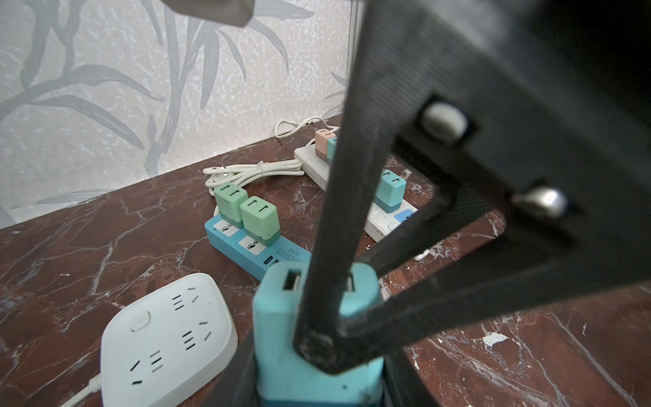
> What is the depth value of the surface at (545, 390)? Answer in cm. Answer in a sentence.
That's 20.6 centimetres.
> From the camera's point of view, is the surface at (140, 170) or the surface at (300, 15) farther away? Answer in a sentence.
I think the surface at (300, 15).
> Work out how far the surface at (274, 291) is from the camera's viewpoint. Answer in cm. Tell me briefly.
Around 7.0 centimetres.
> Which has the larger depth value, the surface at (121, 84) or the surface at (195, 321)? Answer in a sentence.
The surface at (121, 84) is deeper.
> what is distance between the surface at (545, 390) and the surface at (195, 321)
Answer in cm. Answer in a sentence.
They're about 32.7 centimetres apart.
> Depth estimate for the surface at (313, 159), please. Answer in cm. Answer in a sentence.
It's 44.7 centimetres away.
